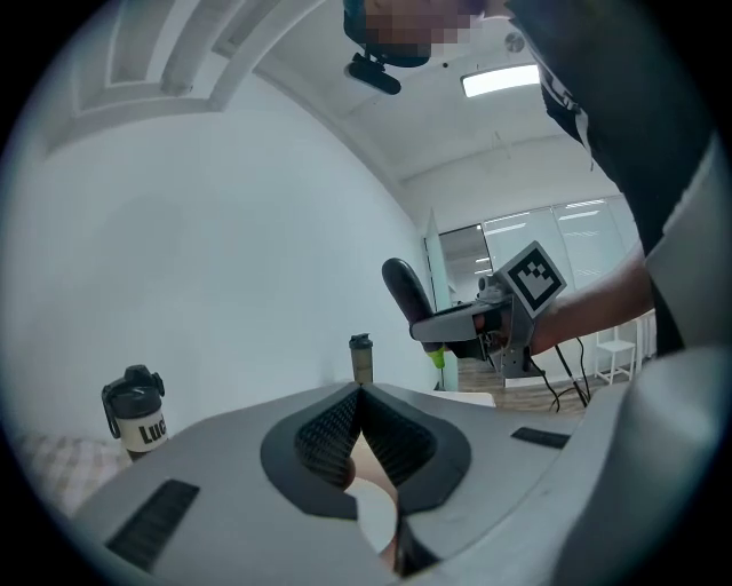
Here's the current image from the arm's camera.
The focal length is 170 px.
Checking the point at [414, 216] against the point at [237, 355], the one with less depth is the point at [237, 355].
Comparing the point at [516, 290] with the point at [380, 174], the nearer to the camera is the point at [516, 290].
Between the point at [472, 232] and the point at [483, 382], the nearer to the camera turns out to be the point at [483, 382].
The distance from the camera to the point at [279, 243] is 0.6 metres.
